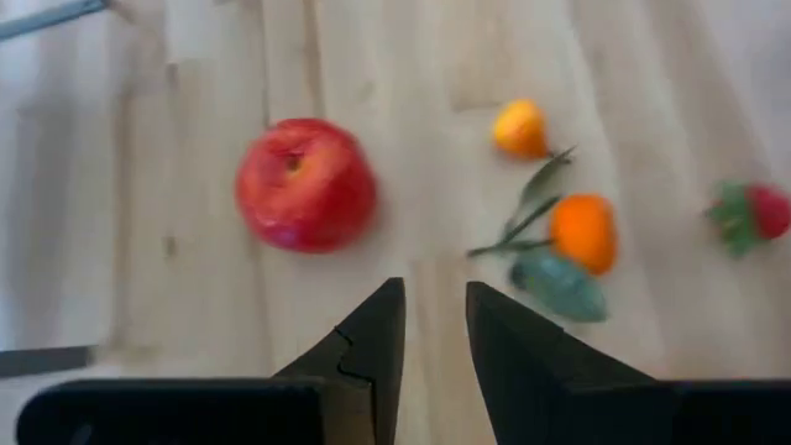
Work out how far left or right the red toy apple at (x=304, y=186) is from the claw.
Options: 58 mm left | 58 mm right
58 mm left
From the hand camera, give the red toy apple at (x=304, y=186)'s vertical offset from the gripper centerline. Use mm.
6 mm up
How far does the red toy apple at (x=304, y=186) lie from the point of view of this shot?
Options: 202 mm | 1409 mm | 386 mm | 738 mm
202 mm
